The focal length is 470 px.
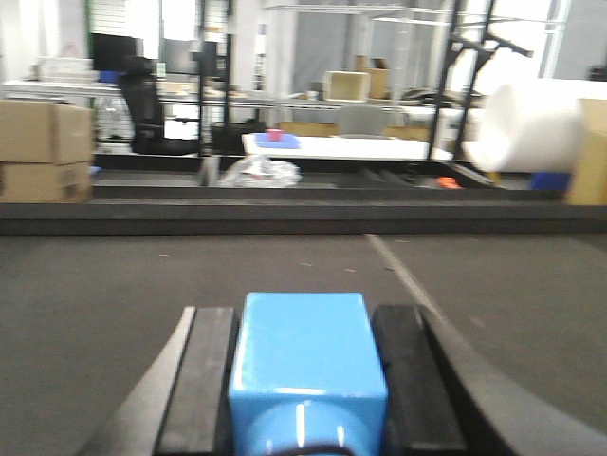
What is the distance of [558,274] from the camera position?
98.8 cm

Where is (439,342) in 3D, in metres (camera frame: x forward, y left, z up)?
(0.099, -0.029, -0.027)

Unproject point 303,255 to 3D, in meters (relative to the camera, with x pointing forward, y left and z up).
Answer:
(1.016, -0.001, -0.092)

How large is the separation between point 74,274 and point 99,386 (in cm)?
33.9

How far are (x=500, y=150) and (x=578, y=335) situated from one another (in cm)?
101.8

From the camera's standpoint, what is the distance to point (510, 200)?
146.1 cm

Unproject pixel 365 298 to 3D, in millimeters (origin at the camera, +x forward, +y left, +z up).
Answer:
(850, -114, -156)

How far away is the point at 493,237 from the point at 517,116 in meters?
0.569

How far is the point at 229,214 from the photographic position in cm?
108.1

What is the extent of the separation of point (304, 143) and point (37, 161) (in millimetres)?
1505

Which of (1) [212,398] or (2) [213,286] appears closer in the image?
(1) [212,398]

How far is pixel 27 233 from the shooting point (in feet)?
3.388

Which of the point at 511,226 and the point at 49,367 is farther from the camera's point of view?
the point at 511,226

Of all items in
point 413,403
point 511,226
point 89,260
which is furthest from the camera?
point 511,226

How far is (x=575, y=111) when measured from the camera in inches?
58.12

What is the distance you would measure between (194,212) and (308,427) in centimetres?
101.7

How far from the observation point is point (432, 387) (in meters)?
0.087

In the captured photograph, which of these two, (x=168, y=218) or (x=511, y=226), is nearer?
(x=168, y=218)

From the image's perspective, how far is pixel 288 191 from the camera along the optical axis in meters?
1.346

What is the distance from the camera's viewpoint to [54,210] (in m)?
1.020

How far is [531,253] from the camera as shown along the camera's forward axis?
108.9 centimetres

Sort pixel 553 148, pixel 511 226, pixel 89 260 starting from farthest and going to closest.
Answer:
pixel 553 148
pixel 511 226
pixel 89 260

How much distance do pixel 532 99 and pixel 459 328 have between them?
3.441 ft
